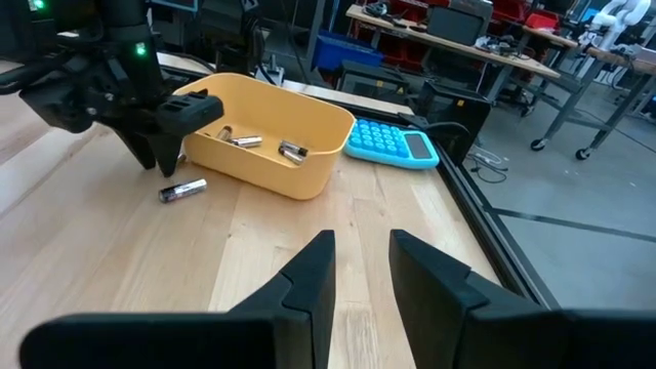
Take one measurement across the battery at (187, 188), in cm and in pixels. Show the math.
Physical size ≈ 5.1 cm
Edges: (159, 198), (206, 182)
Apparent size = √((206 − 159)² + (198 − 182)²) = 50 px
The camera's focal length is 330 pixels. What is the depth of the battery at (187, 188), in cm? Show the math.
Depth = focal length × physical size / apparent size = 330 × 5.1 / 50 = 33.7 cm
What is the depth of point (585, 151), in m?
3.48
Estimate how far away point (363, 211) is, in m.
0.41
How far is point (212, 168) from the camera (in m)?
0.40
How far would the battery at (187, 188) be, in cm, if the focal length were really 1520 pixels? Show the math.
Depth = focal length × physical size / apparent size = 1520 × 5.1 / 50 = 155.0 cm
